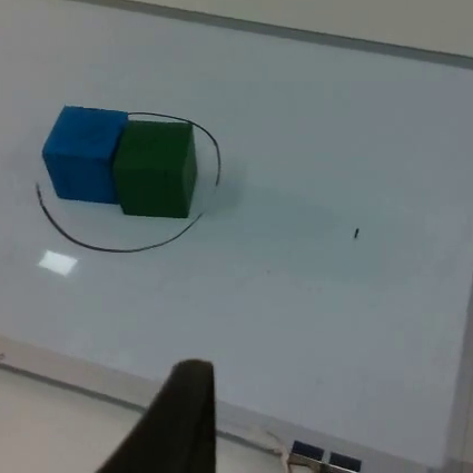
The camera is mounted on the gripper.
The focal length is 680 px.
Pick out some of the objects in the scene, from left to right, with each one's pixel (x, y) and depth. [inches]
blue cube: [78, 153], 18.4 in
green cube: [155, 165], 18.0 in

